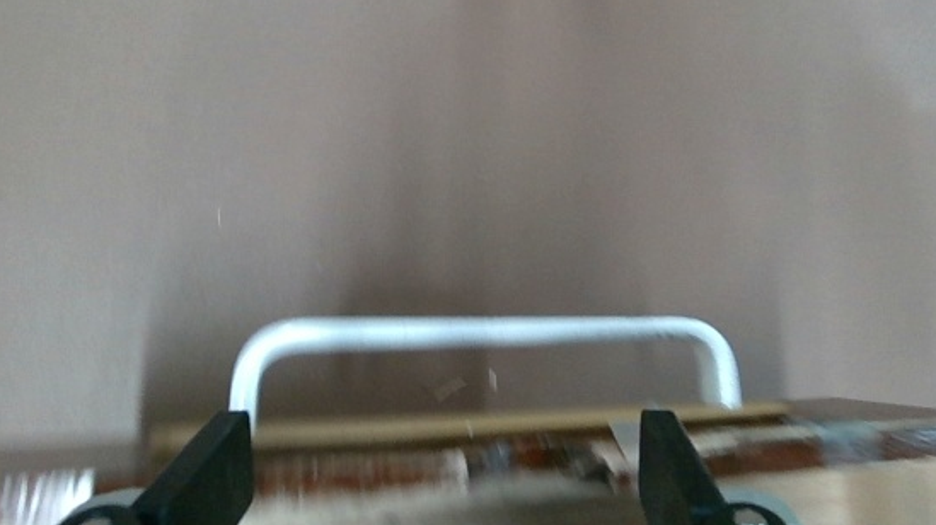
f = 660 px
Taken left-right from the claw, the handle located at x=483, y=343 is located 7 mm right.
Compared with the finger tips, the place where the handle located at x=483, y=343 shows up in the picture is higher.
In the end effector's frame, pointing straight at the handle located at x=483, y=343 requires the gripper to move down.
